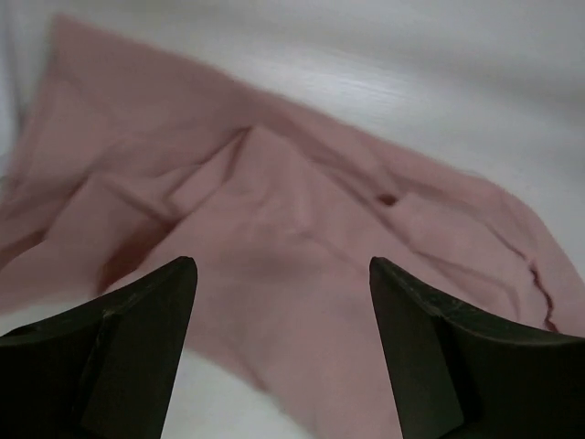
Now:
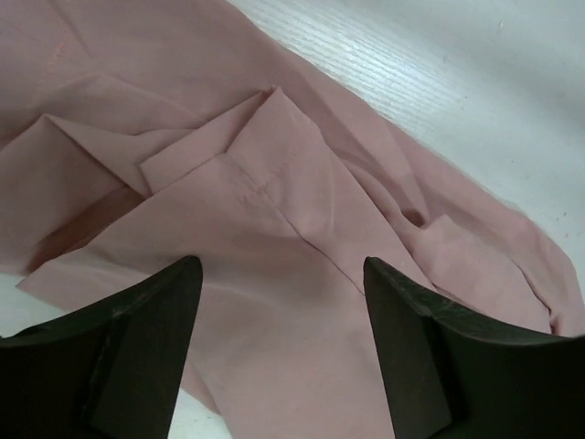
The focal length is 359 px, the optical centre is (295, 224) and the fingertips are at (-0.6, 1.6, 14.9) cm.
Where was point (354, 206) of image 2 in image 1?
[337, 198]
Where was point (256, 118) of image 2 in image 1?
[246, 148]
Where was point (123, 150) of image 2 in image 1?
[152, 189]
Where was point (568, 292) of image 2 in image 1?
[537, 239]
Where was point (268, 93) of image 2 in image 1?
[249, 129]
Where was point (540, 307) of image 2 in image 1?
[514, 256]
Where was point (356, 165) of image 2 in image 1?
[332, 167]
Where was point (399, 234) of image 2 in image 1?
[378, 215]
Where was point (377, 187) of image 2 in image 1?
[352, 181]
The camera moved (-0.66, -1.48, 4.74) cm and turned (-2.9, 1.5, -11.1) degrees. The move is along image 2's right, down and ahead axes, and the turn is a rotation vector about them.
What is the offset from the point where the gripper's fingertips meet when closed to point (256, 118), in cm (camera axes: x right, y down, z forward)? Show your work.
In image 1: (246, 148)
Lens distortion: small
With the camera's turn undone = (246, 148) rotated by (2.9, -1.5, 11.1) degrees = (253, 120)
Parallax in x = 253 − 256 = -3 px, too small to triangulate
Estimated depth ≈ 16.9 cm
Right of the camera = (x − centre x) × depth ÷ focal length = (256 − 295) × 16.9 ÷ 359 = -1.8 cm
Down from the camera = (y − centre y) × depth ÷ focal length = (118 − 224) × 16.9 ÷ 359 = -5.0 cm
Offset = (right, down, depth) − fingertips = (-1.8, -5.0, 16.9) − (-0.6, 1.6, 14.9) = (-1.2, -6.6, 2.0) cm
Between the fingers? no
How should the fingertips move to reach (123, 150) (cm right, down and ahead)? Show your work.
In image 1: (152, 189)
Lens distortion: small
With the camera's turn undone = (152, 189) rotated by (2.9, -1.5, 11.1) degrees = (151, 142)
Parallax in x = 151 − 123 = 28 px
Pixels from centre = 151 − 295 = -144 px
Depth = (focal length × move right − pixels from centre × move ahead) ÷ parallax = (359 × (-0.66) − (-144) × 4.74) ÷ 28 = (-236.94 − (-682.56)) ÷ 28 = 445.62 ÷ 28 = 15.9 cm
Right of the camera = (x − centre x) × depth ÷ focal length = (123 − 295) × 15.9 ÷ 359 = -7.6 cm
Down from the camera = (y − centre y) × depth ÷ focal length = (150 − 224) × 15.9 ÷ 359 = -3.3 cm
Offset = (right, down, depth) − fingertips = (-7.6, -3.3, 15.9) − (-0.6, 1.6, 14.9) = (-7.0, -4.9, 1.0) cm
Between the fingers? no
